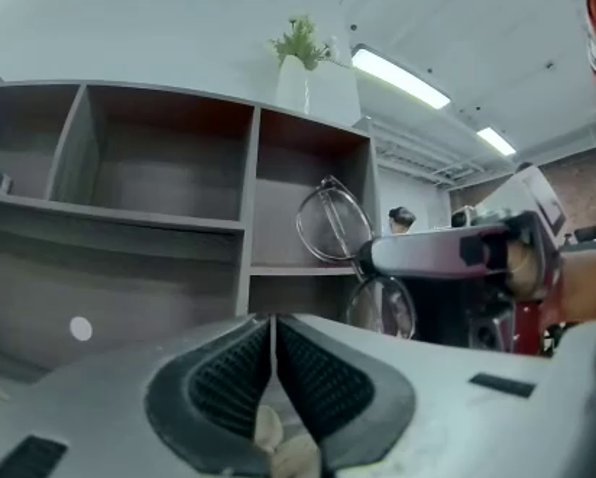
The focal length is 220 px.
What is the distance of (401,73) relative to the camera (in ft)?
4.59

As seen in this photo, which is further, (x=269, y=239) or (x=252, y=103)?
(x=269, y=239)

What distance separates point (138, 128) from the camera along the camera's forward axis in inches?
13.64

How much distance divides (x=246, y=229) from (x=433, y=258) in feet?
0.81

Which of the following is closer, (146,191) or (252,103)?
(252,103)

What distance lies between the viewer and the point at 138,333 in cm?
35.2

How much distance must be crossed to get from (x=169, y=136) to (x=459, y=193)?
18.011 feet

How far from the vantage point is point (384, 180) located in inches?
152.37

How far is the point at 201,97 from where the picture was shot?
0.29 meters

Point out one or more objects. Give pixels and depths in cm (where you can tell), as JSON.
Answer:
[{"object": "case", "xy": [271, 428]}, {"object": "glasses", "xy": [331, 219]}, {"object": "small plant", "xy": [301, 48], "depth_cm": 39.8}]

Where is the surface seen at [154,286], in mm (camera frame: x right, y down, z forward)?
(-273, 100, 368)

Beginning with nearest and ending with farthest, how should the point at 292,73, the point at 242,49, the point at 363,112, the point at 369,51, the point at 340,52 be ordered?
the point at 292,73 → the point at 242,49 → the point at 340,52 → the point at 369,51 → the point at 363,112

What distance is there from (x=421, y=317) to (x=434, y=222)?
5.14 m

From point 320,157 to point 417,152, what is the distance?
3681mm

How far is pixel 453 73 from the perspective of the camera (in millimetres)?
1695

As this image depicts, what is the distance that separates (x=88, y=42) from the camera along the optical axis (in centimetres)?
27.0

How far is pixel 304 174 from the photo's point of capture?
19.96 inches

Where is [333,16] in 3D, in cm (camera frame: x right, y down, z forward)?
(17.8, -87.5, 60.7)
